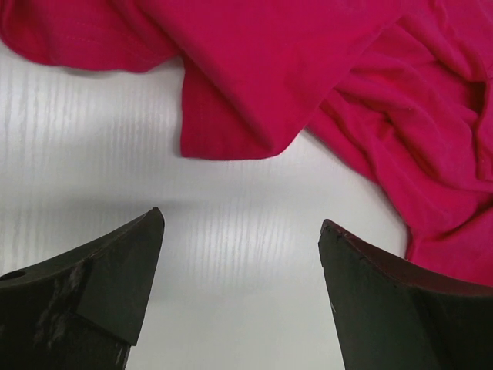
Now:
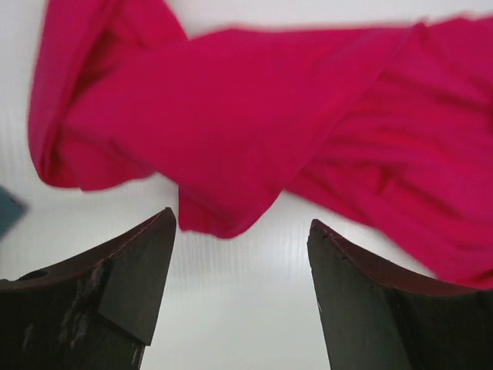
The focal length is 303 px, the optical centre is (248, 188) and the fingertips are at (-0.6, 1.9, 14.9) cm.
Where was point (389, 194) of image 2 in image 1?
[388, 144]
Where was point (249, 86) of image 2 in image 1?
out of view
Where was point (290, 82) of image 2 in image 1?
out of view
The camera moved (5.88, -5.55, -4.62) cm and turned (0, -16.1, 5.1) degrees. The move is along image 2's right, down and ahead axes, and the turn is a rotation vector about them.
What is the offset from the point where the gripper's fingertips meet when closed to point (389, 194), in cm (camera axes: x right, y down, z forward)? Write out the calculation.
Match in image 1: (388, 144)
Lens distortion: small
With the camera's turn undone = (388, 144) rotated by (0, 16.1, -5.1) degrees = (504, 116)
Parallax in x = 504 - 389 = 115 px
Pixels from centre = 504 - 248 = 256 px
Depth = (focal length · move right - pixels from centre · move ahead) / parallax = (303 · 5.88 - 256 · (-4.62)) / 115 = (1781.64 - (-1182.72)) / 115 = 2964.36 / 115 = 25.8 cm
Right of the camera = (x - centre x) · depth / focal length = (389 - 248) · 25.8 / 303 = 12.0 cm
Down from the camera = (y - centre y) · depth / focal length = (194 - 188) · 25.8 / 303 = 0.5 cm
Offset = (right, down, depth) - fingertips = (12.0, 0.5, 25.8) - (-0.6, 1.9, 14.9) = (12.6, -1.4, 10.9) cm
Would closing now pinch that exact spot? no
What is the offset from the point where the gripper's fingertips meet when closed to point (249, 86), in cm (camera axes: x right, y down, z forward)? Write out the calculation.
Match in image 1: out of view, so can't triangulate
Depth by eye ≈ 20.8 cm
Right of the camera = (x - centre x) · depth / focal length = (249 - 248) · 20.8 / 303 = 0.1 cm
Down from the camera = (y - centre y) · depth / focal length = (86 - 188) · 20.8 / 303 = -7.0 cm
Offset = (right, down, depth) - fingertips = (0.1, -7.0, 20.8) - (-0.6, 1.9, 14.9) = (0.7, -8.9, 5.9) cm
Would closing now pinch that exact spot? no
